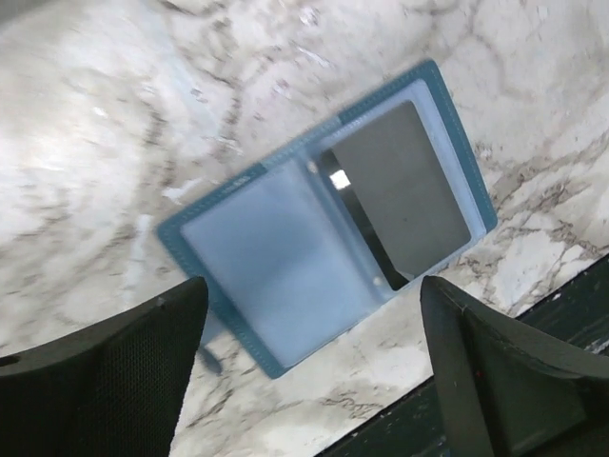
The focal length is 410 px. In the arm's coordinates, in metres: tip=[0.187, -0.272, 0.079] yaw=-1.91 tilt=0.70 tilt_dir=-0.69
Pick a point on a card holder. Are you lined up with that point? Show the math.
Card holder: at (345, 218)
Spot straight below the gripper: (285, 246)
Gap right in the image: about 0.030 m
Gap up in the image: about 0.013 m
Image right, in the arm's axes = (cos(yaw), sin(yaw)) = (cos(-1.91), sin(-1.91)) = (-0.333, -0.943)
Image up, in the arm's axes = (-sin(yaw), cos(yaw)) = (0.943, -0.333)
Move = gap right * image right + gap up * image up = 0.030 * (-0.333, -0.943) + 0.013 * (0.943, -0.333) = (0.002, -0.033) m
Target = tip + move = (0.187, -0.272) + (0.002, -0.033) = (0.189, -0.305) m
Length of the move = sqrt(0.002^2 + (-0.033)^2) = 0.033 m
Lined up (within 0.02 m)? 0.033 >= 0.02, so no
